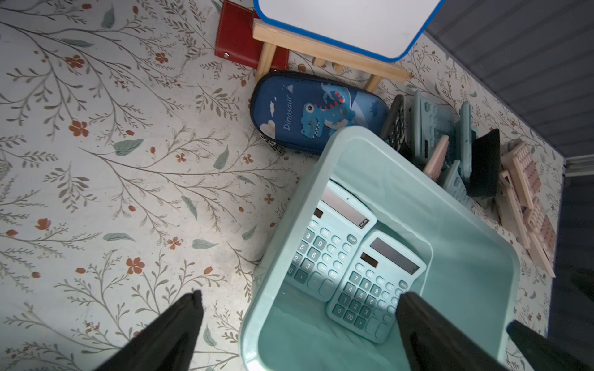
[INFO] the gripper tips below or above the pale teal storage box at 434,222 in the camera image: below
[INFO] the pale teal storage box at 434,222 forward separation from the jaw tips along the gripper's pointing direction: 0.17 metres
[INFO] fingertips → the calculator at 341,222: 0.22 metres
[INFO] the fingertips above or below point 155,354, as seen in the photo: above
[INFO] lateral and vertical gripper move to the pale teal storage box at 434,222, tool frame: 0.19 metres to the right, then 0.08 metres down
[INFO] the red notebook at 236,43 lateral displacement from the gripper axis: 0.09 metres to the left
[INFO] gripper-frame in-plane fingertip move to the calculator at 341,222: 0.07 metres to the right, then 0.09 metres down
